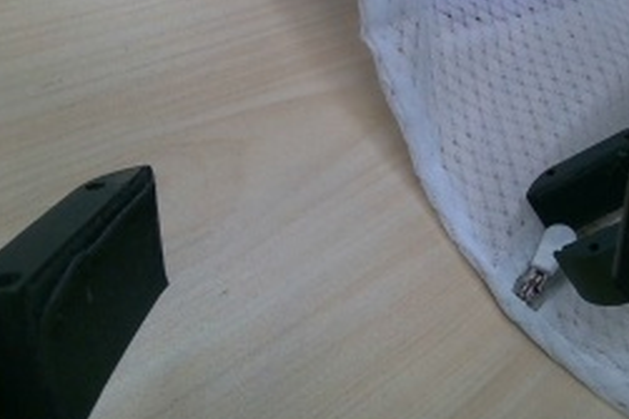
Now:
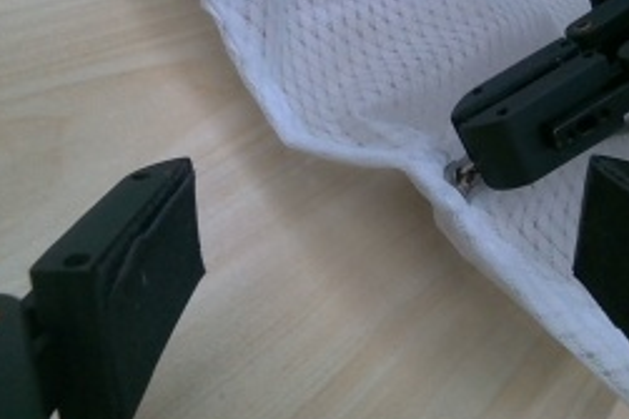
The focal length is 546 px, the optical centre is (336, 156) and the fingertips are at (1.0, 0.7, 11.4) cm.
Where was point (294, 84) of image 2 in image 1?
[435, 110]
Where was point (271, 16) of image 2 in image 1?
[421, 47]
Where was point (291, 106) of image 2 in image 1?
[432, 134]
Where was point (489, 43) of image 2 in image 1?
out of view
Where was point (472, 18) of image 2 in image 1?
[614, 43]
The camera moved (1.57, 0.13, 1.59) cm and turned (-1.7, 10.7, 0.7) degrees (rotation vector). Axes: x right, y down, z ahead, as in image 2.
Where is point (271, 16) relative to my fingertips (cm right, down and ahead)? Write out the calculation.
Match in image 1: (421, 47)
Lens distortion: small
Without the rotation = (421, 47) rotated by (1.7, -10.7, -0.7) degrees = (317, 31)
Parallax in x = 317 − 271 = 46 px
Pixels from centre = 317 − 336 = -19 px
Depth = (focal length × move right − pixels from centre × move ahead) / parallax = (546 × 1.57 − (-19) × 1.59) / 46 = (857.22 − (-30.21)) / 46 = 887.43 / 46 = 19.3 cm
Right of the camera = (x − centre x) × depth / focal length = (271 − 336) × 19.3 / 546 = -2.3 cm
Down from the camera = (y − centre y) × depth / focal length = (16 − 156) × 19.3 / 546 = -4.9 cm
From the fingertips = (right, down, depth) − fingertips = (-2.3, -4.9, 19.3) − (1.0, 0.7, 11.4) = (-3.3, -5.6, 7.9) cm
Is that point where the fingertips would close? no
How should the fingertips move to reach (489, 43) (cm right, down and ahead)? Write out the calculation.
Match in image 1: out of view, so can't triangulate
Estimated depth ≈ 24.1 cm
Right of the camera = (x − centre x) × depth / focal length = (489 − 336) × 24.1 / 546 = 6.8 cm
Down from the camera = (y − centre y) × depth / focal length = (43 − 156) × 24.1 / 546 = -5.0 cm
From the fingertips = (right, down, depth) − fingertips = (6.8, -5.0, 24.1) − (1.0, 0.7, 11.4) = (5.8, -5.7, 12.7) cm
Is that point where the fingertips would close? no
